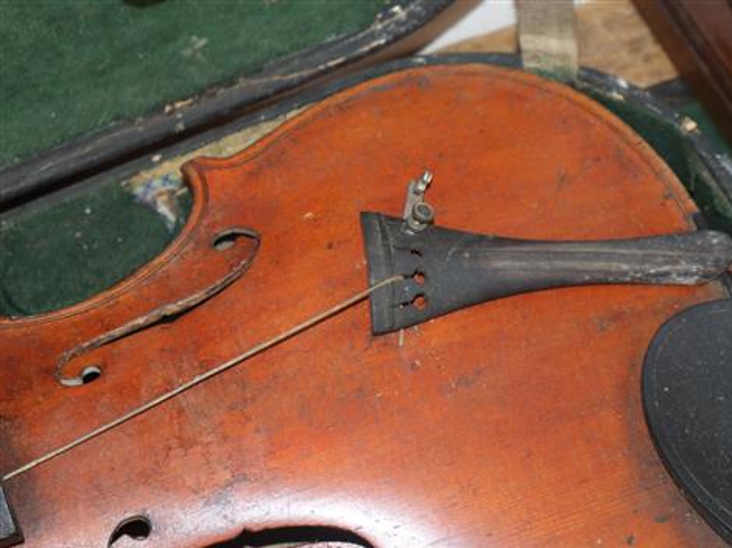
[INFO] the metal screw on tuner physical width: 0.9 cm
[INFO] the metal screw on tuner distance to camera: 52.0 cm
